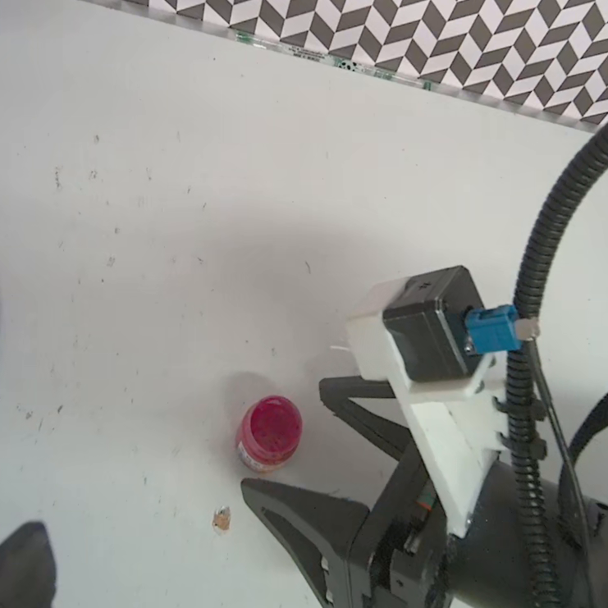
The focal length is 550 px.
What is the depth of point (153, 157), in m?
0.427
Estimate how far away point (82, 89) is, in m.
0.446
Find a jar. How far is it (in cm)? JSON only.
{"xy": [270, 435], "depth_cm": 31.8}
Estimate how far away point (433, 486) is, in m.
0.230
